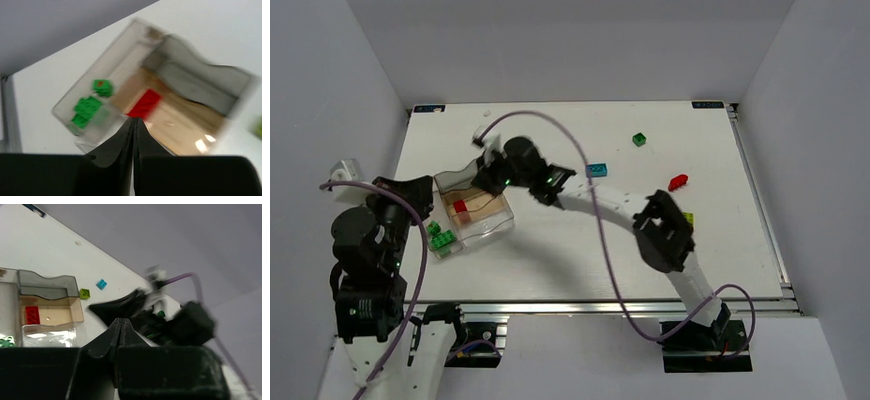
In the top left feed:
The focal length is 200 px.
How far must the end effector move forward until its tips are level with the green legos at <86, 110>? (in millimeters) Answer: 128mm
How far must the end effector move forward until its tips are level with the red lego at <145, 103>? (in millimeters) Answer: 120mm
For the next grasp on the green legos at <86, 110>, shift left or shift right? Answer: Left
